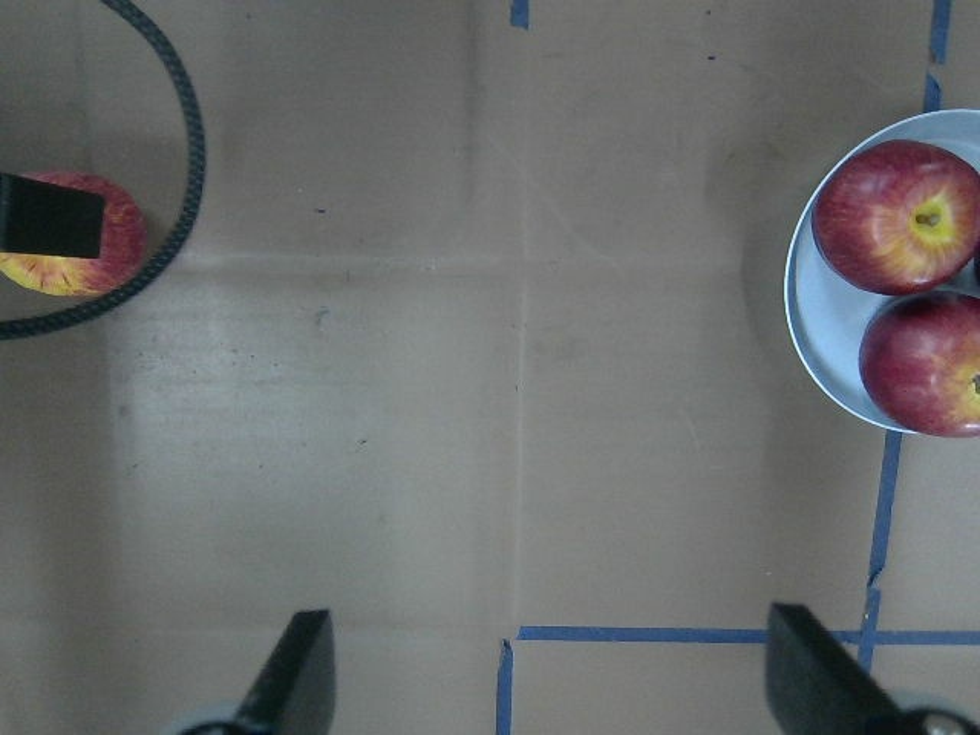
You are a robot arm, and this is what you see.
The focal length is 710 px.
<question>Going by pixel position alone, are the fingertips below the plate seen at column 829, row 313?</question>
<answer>Yes.</answer>
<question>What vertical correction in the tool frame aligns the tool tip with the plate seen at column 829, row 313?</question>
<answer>Moving 6.4 centimetres up aligns it.</answer>
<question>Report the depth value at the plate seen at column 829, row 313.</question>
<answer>It's 40.7 centimetres away.</answer>
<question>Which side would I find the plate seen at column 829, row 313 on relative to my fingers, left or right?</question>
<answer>That's right.</answer>
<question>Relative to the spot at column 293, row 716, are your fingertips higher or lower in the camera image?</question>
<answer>The fingertips are higher in the camera image.</answer>
